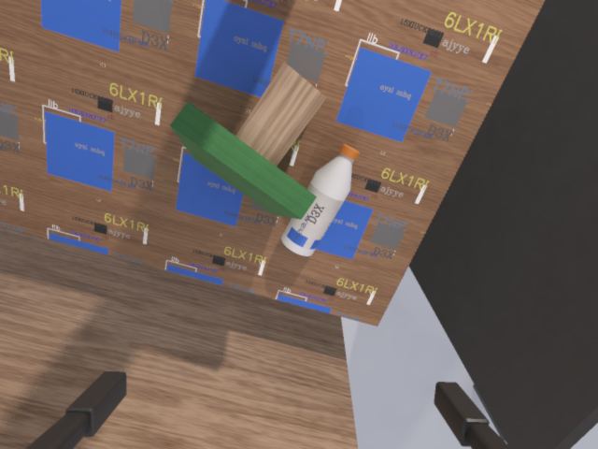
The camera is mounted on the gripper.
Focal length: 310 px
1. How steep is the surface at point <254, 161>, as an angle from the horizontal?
25 degrees
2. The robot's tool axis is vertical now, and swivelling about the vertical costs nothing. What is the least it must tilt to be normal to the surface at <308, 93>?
0 degrees
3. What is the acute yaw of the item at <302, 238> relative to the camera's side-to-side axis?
64 degrees
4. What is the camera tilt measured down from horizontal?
66 degrees
